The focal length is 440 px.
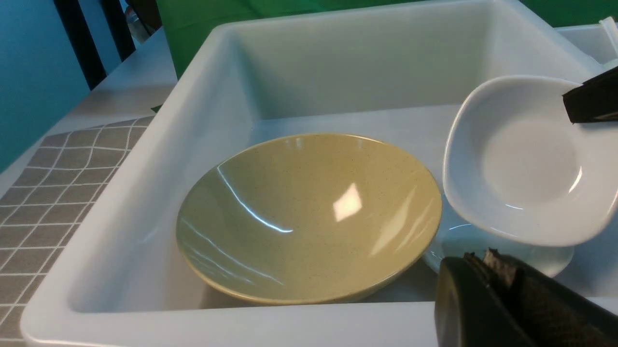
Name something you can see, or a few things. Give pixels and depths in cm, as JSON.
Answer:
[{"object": "yellow bowl", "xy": [309, 217], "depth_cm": 44.7}]

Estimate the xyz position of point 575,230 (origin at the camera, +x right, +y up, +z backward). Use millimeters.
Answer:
(187, -37, -309)

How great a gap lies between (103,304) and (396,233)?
0.237m

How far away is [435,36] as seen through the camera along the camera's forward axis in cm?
58.2

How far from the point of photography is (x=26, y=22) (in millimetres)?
802

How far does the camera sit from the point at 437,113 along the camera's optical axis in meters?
0.637

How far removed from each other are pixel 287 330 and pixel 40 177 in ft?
1.796

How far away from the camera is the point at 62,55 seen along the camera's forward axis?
2.914ft

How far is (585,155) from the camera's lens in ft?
1.078

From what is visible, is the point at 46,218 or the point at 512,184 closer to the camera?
the point at 512,184

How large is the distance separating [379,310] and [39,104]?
2.742 ft

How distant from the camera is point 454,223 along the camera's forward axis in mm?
433

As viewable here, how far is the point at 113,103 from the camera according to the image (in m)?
0.803

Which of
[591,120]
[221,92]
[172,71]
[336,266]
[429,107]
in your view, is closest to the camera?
[591,120]

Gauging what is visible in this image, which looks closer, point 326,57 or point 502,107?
point 502,107

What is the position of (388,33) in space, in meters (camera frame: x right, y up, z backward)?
(0.104, 0.194, -0.581)

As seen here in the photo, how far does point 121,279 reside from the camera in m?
0.280

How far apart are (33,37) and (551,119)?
2.877 ft
